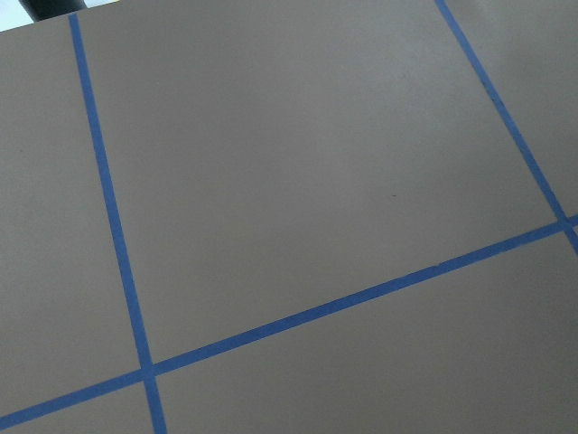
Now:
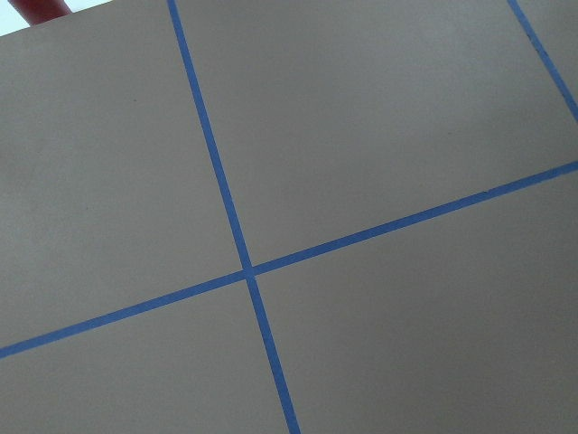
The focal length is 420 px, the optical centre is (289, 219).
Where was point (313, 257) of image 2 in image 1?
[230, 350]
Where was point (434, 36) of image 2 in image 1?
[378, 81]
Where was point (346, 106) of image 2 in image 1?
[275, 161]
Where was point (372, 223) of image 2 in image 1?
[303, 306]
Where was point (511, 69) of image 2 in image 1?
[464, 120]
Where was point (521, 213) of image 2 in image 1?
[477, 293]
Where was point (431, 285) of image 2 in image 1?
[372, 385]
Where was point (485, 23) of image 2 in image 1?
[434, 68]
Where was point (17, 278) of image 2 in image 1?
out of view
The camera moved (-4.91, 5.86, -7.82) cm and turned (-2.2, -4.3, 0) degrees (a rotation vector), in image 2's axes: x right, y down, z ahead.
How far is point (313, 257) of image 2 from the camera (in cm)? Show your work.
Match in image 1: (230, 350)
Lens distortion: small
With the camera's turn undone = (230, 350) rotated by (2.2, 4.3, 0) degrees = (262, 332)
Shift in y = 332 - 257 = 75 px
Pixels from centre = 332 - 219 = 113 px
Depth = (focal length * move down - pixels from centre * move ahead) / shift = (420 * 5.86 - 113 * (-7.82)) / 75 = (2461.2 - (-883.66)) / 75 = 3344.86 / 75 = 44.6 cm
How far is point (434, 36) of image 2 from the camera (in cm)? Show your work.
Match in image 1: (378, 81)
Lens distortion: small
With the camera's turn undone = (378, 81) rotated by (2.2, 4.3, 0) degrees = (413, 60)
Shift in y = 60 - 36 = 24 px
Pixels from centre = 60 - 219 = -159 px
Depth = (focal length * move down - pixels from centre * move ahead) / shift = (420 * 5.86 - (-159) * (-7.82)) / 24 = (2461.2 - 1243.38) / 24 = 1217.82 / 24 = 50.7 cm
